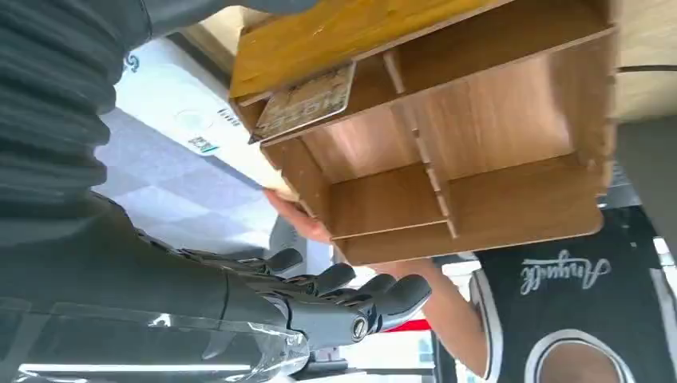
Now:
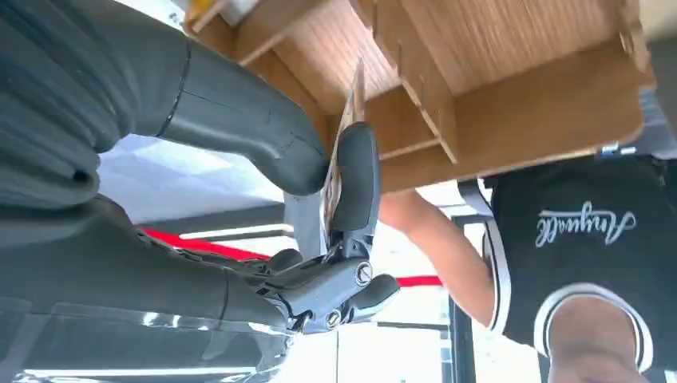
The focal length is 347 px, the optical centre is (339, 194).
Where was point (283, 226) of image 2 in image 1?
hidden
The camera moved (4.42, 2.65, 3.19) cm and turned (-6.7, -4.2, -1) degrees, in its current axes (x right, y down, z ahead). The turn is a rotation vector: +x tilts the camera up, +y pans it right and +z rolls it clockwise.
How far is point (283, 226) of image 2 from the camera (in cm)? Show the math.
In image 1: hidden, so can't triangulate
Depth by eye ≈ 376.4 cm
